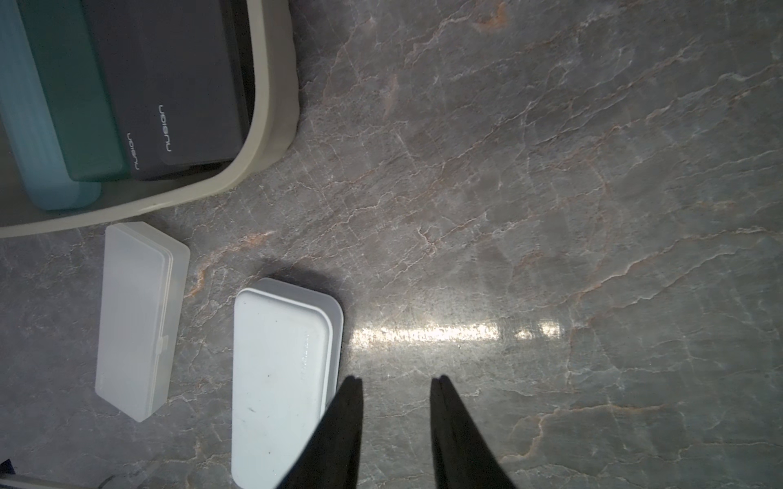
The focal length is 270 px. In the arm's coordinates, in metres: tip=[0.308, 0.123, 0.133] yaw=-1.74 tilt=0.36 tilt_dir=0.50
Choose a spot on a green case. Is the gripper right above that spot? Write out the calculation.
Green case: pixel (71, 106)
Where the gripper would land: (431, 279)
Error right in the picture ≈ -0.286 m
Error up in the picture ≈ 0.124 m
Picture right, in the arm's axes = (cos(yaw), sin(yaw)) = (cos(-1.74), sin(-1.74)) = (-0.168, -0.986)
Picture up, in the arm's axes = (-sin(yaw), cos(yaw)) = (0.986, -0.168)
Move = error right · picture right + error up · picture up = -0.286 · (-0.168, -0.986) + 0.124 · (0.986, -0.168) = (0.170, 0.261) m
Goal = tip + move = (0.308, 0.123) + (0.170, 0.261) = (0.478, 0.384) m
Length of the move = √(0.170² + 0.261²) = 0.311 m
Lined up (within 0.02 m)? 0.311 ≥ 0.02, so no
